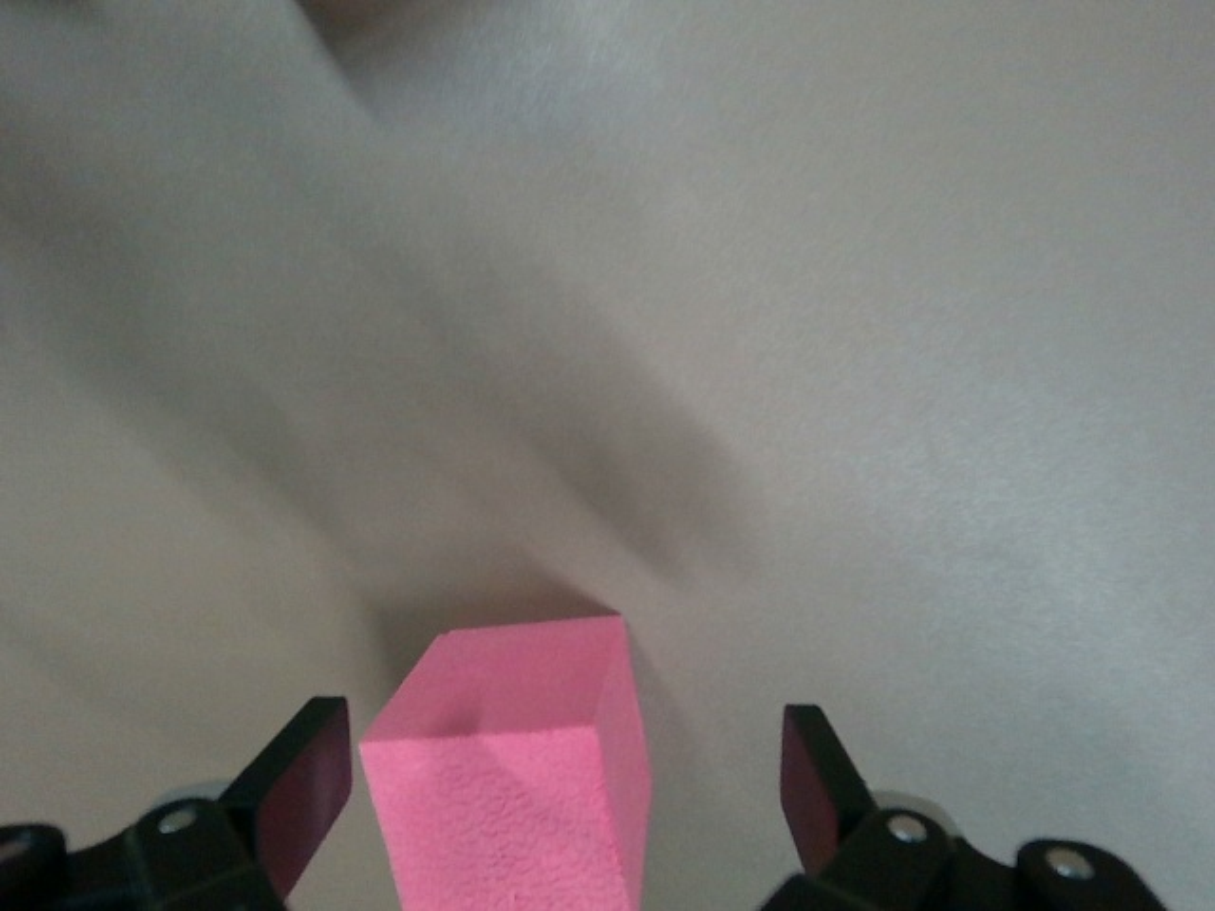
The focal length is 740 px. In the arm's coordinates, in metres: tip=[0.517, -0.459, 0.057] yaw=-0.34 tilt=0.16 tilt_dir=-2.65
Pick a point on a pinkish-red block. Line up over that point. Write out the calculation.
Pinkish-red block: pixel (513, 779)
Spot straight below the gripper: (573, 719)
Gap right in the image ~ -0.013 m
Gap up in the image ~ -0.013 m
Image right, in the arm's axes = (cos(yaw), sin(yaw)) = (cos(-0.34), sin(-0.34)) = (0.943, -0.333)
Image up, in the arm's axes = (-sin(yaw), cos(yaw)) = (0.333, 0.943)
Move = gap right * image right + gap up * image up = -0.013 * (0.943, -0.333) + (-0.013) * (0.333, 0.943) = (-0.017, -0.008) m
Target = tip + move = (0.517, -0.459) + (-0.017, -0.008) = (0.500, -0.467) m
Length of the move = sqrt((-0.017)**2 + (-0.008)**2) = 0.019 m
Lined up before moving (within 0.02 m)? 0.019 < 0.02, so yes
